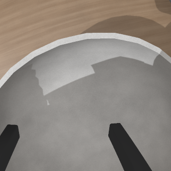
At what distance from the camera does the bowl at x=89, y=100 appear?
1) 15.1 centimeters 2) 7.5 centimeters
1) 15.1 centimeters
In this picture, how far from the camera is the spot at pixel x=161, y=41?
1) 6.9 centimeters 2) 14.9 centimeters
2) 14.9 centimeters
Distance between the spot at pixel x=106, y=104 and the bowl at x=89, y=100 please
2.0 centimeters
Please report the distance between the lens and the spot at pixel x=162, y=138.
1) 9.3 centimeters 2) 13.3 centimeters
2) 13.3 centimeters
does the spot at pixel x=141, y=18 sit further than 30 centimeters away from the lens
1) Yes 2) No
2) No
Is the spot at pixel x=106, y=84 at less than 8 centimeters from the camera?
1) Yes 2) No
2) No
